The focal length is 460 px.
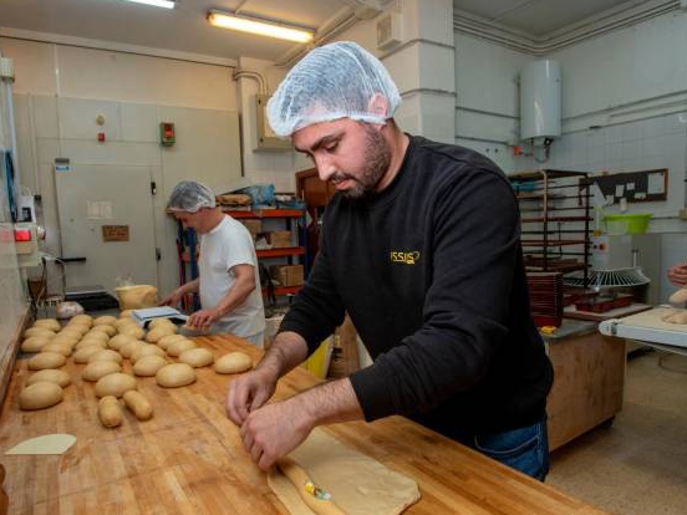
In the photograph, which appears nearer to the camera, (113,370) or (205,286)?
(113,370)

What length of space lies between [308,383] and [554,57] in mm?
4787

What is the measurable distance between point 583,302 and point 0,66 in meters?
3.94

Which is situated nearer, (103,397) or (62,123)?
(103,397)

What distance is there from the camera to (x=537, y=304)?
2.68 meters

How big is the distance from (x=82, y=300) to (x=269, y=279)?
1.76 metres

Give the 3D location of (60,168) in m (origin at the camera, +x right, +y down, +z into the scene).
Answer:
(-2.74, -0.86, 4.24)

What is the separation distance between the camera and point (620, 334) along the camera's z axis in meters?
2.45

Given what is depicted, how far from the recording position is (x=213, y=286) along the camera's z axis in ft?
8.18

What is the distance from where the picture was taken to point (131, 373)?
1.52 m

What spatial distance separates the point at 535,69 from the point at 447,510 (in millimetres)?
4654

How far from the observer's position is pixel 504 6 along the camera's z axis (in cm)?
411

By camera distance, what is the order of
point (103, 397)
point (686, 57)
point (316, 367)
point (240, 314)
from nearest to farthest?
1. point (103, 397)
2. point (240, 314)
3. point (316, 367)
4. point (686, 57)

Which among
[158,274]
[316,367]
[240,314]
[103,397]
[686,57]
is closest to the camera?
[103,397]

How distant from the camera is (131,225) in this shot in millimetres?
4584

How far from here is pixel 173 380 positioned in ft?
4.46

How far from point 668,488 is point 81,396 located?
9.16 ft

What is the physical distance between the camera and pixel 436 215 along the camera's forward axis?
962 mm

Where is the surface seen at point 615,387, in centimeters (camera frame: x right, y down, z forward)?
(170, 82, 300)

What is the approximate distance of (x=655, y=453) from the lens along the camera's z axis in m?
2.78

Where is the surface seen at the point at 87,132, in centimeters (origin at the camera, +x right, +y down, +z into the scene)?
(-255, -124, 438)

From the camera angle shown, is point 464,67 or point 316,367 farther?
point 464,67

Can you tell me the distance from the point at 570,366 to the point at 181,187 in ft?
7.83
